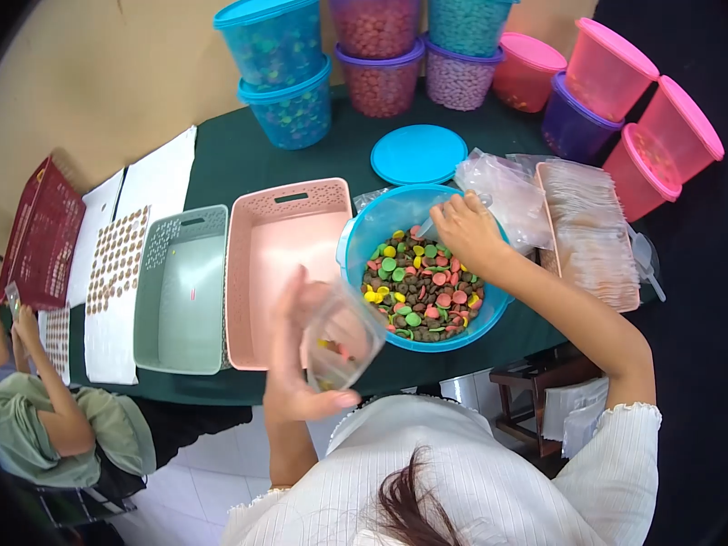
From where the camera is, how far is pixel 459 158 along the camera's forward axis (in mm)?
502

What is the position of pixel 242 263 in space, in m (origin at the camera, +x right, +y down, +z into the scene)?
(-0.234, -0.017, 0.501)

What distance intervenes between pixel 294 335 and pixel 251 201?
395 mm

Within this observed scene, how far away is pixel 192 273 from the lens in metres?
0.528

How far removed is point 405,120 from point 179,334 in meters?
0.821

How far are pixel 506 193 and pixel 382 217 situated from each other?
242 millimetres

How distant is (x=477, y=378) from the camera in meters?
1.132

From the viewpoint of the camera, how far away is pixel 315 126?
570 mm

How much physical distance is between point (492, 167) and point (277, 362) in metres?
0.493

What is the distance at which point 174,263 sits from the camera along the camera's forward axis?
53.8 cm

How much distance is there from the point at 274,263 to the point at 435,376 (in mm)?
361

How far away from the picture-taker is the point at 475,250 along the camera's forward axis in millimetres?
282

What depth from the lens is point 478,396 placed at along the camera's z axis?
1.101 metres

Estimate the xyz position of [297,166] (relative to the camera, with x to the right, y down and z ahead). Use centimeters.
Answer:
(-16.2, -25.5, 62.4)

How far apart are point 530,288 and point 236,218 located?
19.35 inches

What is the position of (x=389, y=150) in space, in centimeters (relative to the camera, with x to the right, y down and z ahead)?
(5.2, -25.8, 54.8)

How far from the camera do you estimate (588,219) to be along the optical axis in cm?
36.6

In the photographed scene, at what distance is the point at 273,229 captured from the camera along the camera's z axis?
21.78 inches
